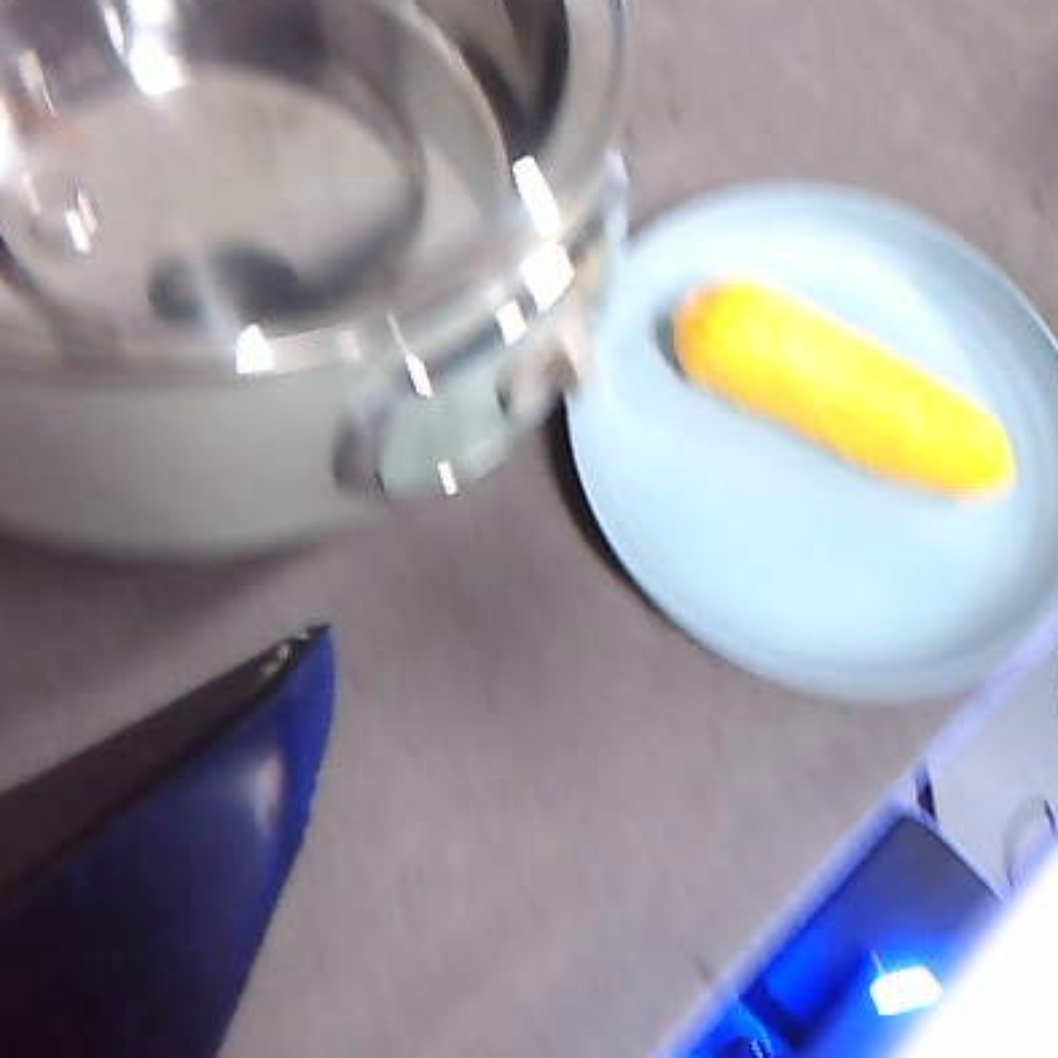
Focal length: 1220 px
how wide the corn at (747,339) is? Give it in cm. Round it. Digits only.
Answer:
4
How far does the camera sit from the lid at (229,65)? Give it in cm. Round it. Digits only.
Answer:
42
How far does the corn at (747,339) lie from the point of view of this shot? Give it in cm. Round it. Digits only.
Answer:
42
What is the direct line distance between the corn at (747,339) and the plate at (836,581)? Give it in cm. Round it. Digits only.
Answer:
9
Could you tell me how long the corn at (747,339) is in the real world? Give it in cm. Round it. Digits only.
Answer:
14
